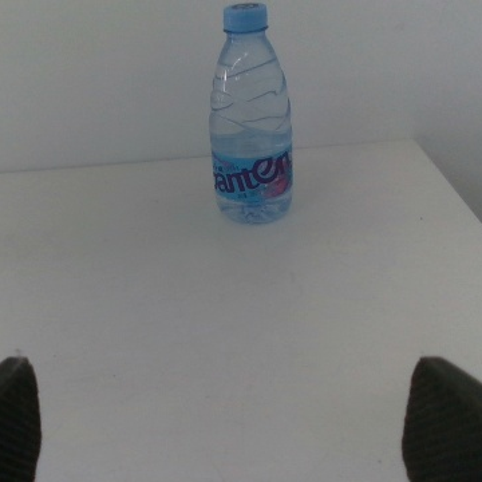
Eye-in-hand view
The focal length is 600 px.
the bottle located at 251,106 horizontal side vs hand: right
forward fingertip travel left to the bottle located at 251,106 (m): 0.35
